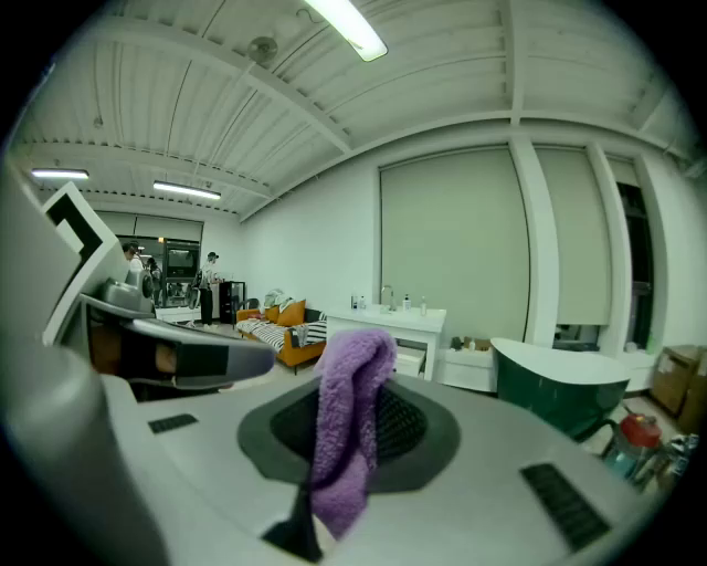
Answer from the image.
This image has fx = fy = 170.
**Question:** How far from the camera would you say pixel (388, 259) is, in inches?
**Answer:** 74.5 in

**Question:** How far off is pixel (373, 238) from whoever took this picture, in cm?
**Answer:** 181.6 cm

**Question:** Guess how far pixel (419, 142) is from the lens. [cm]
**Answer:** 146.4 cm

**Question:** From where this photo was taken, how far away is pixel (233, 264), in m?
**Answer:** 3.830 m

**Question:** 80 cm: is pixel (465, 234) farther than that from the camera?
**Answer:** yes

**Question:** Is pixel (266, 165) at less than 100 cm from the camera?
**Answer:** no

